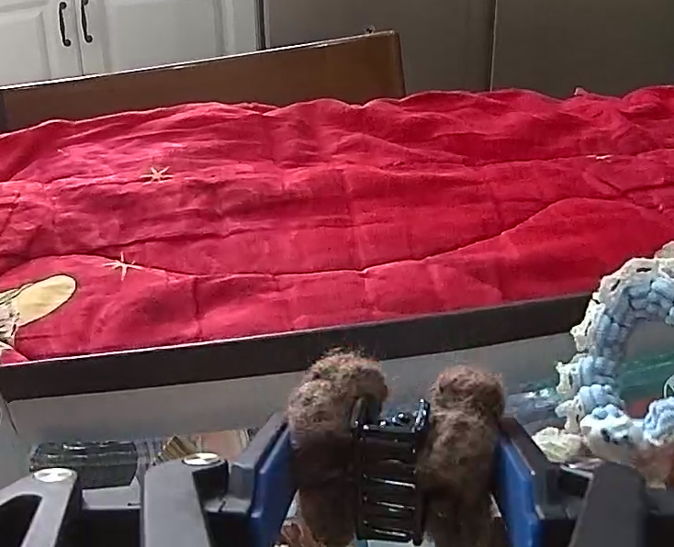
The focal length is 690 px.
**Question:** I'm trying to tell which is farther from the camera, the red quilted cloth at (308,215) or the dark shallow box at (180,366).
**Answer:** The red quilted cloth.

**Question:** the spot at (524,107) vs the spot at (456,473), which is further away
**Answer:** The spot at (524,107).

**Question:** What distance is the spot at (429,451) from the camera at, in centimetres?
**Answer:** About 13.7 cm.

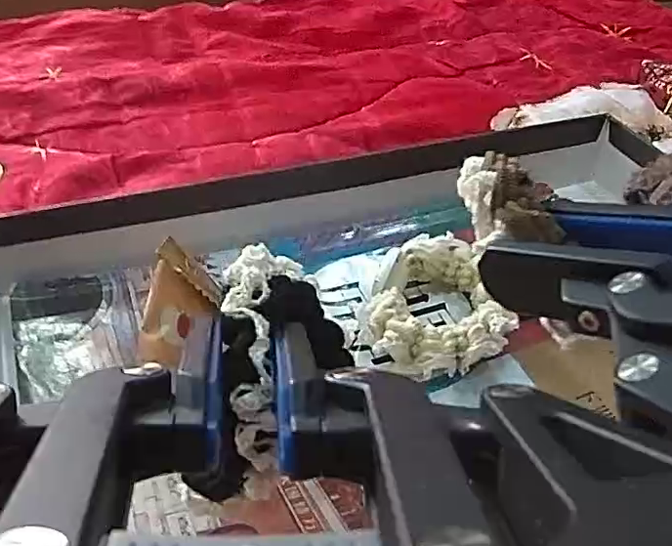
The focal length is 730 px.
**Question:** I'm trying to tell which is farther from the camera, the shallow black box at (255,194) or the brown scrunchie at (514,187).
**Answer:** The shallow black box.

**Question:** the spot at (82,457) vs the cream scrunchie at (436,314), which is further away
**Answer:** The cream scrunchie at (436,314).

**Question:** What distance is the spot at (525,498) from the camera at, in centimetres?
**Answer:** About 8.1 cm.

